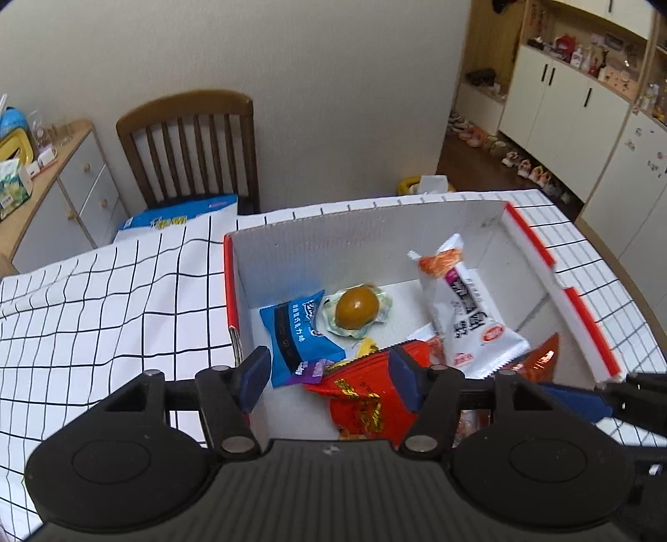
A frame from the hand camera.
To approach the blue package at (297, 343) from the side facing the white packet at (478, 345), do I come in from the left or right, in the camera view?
Right.

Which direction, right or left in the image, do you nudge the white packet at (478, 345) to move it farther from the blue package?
Right.

